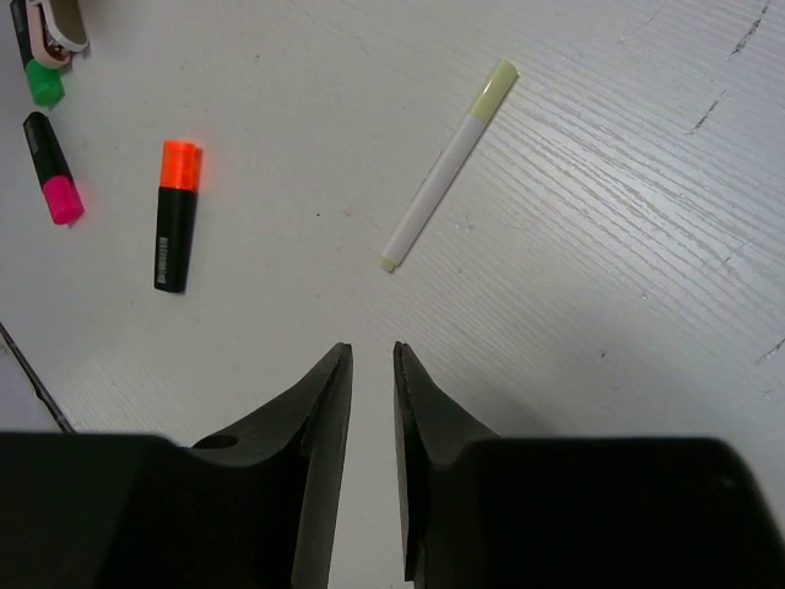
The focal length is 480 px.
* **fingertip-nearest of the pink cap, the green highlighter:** The pink cap
